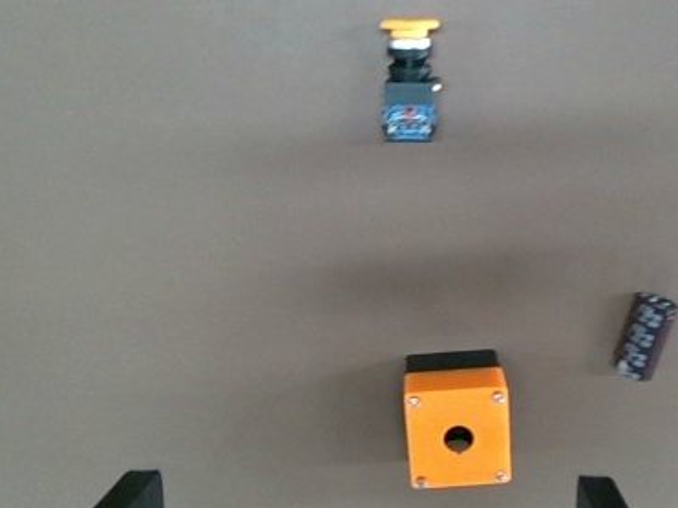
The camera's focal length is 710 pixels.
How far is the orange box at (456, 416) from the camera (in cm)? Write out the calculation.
Physical size ~ 9.6 cm
Edge pixels: (453, 354), (461, 485)
Size in pixels = sqrt((461 - 453)**2 + (485 - 354)**2) = 131 px
Distance = focal length * physical size / size in pixels = 710 * 9.6 / 131 = 52.0 cm
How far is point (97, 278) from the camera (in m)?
0.529
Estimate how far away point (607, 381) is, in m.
0.563
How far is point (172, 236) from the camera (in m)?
0.521
